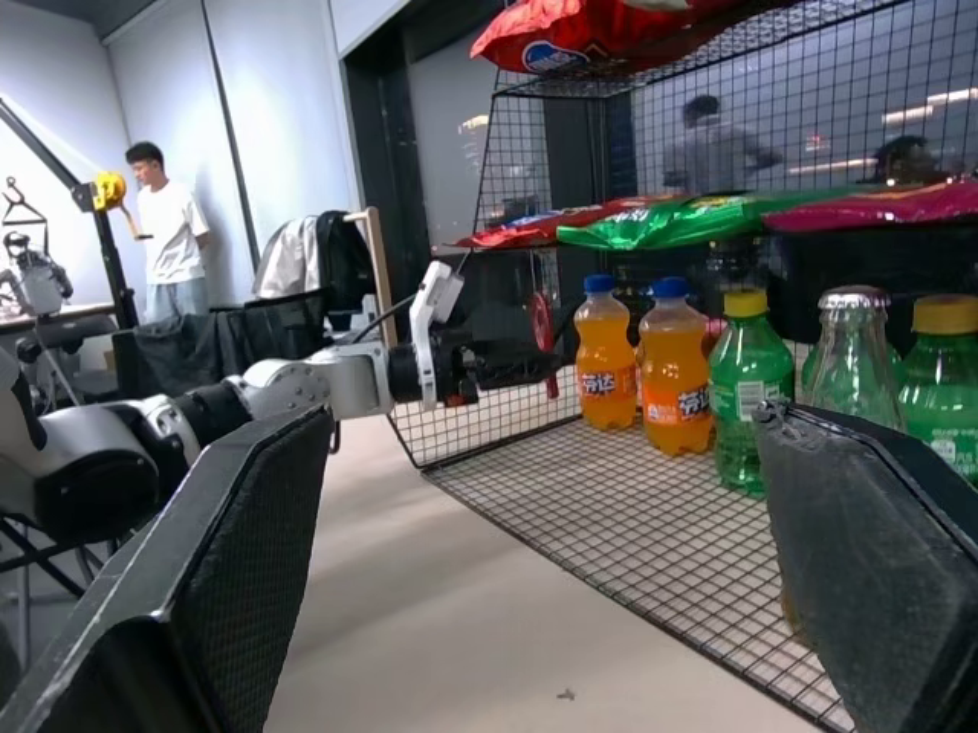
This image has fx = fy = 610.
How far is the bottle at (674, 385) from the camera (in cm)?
54.0
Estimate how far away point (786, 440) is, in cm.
8.9
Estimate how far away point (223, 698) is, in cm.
6.3
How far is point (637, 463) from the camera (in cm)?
54.1
